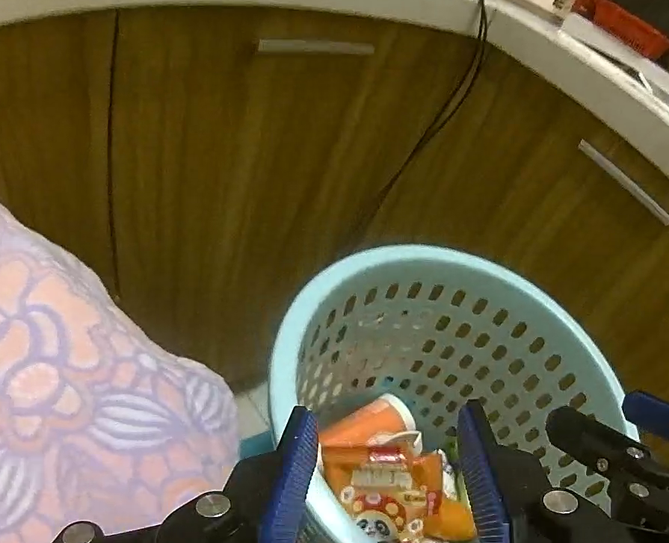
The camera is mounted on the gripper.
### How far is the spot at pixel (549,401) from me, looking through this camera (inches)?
13.8

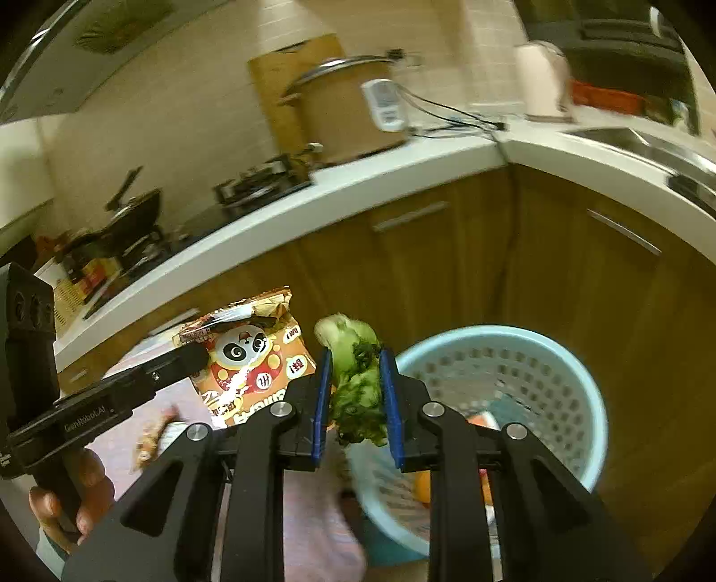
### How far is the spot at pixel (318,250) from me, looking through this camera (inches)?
18.1

